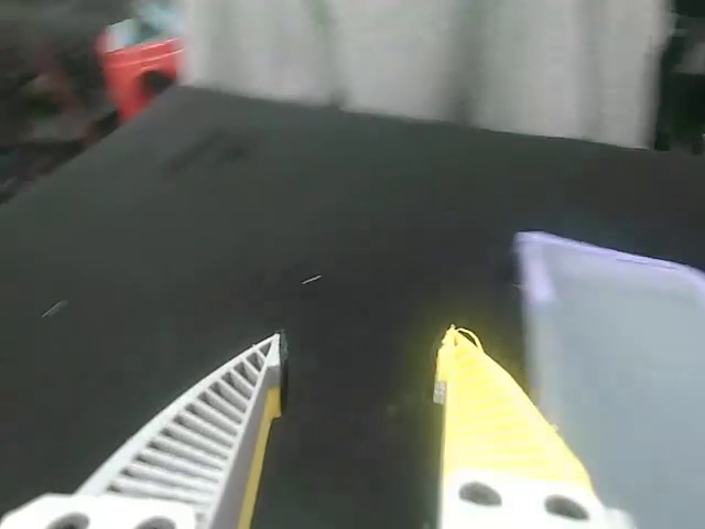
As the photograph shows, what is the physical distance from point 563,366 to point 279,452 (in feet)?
0.599

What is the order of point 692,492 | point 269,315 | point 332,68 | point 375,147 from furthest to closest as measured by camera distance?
point 332,68, point 375,147, point 269,315, point 692,492

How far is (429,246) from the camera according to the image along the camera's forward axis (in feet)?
1.327

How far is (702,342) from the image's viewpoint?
317 mm

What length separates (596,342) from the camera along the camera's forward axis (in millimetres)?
326

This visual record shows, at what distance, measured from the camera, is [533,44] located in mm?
601

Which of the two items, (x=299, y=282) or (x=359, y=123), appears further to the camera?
(x=359, y=123)

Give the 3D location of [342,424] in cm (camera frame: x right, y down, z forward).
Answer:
(0.1, 10.0, 30.2)

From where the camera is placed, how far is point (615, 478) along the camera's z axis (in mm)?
263

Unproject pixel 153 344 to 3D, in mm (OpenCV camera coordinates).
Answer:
(-133, 61, 359)

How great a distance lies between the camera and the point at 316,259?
40.7cm

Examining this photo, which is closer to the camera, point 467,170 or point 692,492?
point 692,492

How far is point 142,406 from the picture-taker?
1.061ft

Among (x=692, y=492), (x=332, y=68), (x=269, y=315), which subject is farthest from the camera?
(x=332, y=68)

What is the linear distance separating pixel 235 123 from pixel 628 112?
482 mm

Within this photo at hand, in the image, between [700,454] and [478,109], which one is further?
[478,109]

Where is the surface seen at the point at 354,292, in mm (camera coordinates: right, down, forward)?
(10, 26, 376)

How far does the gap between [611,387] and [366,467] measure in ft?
0.510

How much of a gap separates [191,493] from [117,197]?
1.568 feet

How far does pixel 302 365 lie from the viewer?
335 millimetres

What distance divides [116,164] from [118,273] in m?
0.184

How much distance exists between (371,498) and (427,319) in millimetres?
127

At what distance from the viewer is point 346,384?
0.322 metres
